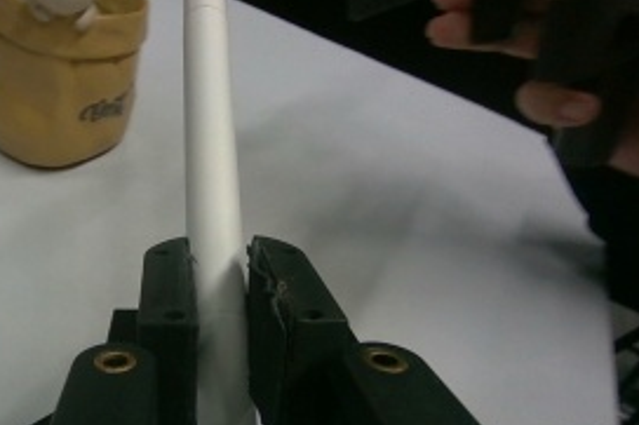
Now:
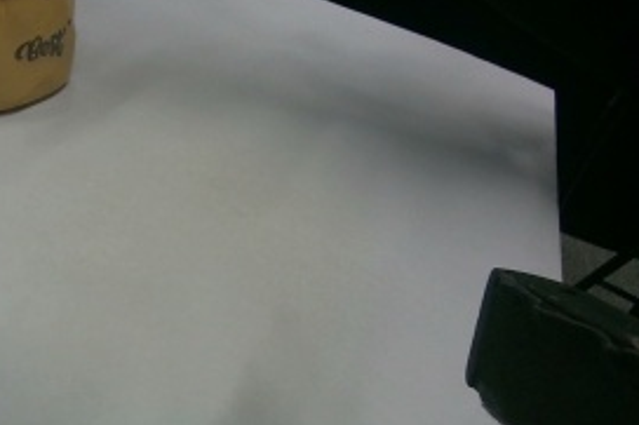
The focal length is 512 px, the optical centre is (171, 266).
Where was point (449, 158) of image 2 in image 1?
[496, 238]
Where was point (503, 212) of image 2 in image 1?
[551, 300]
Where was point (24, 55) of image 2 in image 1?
[88, 116]
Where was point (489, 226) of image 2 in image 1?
[538, 315]
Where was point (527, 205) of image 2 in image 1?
[575, 293]
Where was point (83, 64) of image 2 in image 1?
[137, 121]
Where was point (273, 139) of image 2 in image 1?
[321, 209]
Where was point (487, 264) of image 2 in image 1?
[536, 356]
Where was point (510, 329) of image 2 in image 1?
on the gripper
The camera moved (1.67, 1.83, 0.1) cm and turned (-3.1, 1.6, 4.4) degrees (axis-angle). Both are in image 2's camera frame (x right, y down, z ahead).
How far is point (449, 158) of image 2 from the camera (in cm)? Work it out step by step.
In image 1: (496, 238)
Lens distortion: small
Without the rotation = (496, 238) rotated by (3.1, -1.6, -4.4) degrees = (474, 187)
Shift in y = 187 − 158 = 29 px
Pixels from centre = 187 − 266 = -79 px
Depth = (focal length × move down − pixels from centre × move ahead) / shift = (512 × 1.83 − (-79) × 0.1) / 29 = (936.96 − (-7.9)) / 29 = 944.86 / 29 = 32.6 cm
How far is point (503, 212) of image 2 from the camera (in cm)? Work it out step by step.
In image 1: (551, 300)
Lens distortion: small
Without the rotation = (551, 300) rotated by (3.1, -1.6, -4.4) degrees = (529, 244)
Shift in y = 244 − 212 = 32 px
Pixels from centre = 244 − 266 = -22 px
Depth = (focal length × move down − pixels from centre × move ahead) / shift = (512 × 1.83 − (-22) × 0.1) / 32 = (936.96 − (-2.2)) / 32 = 939.16 / 32 = 29.3 cm
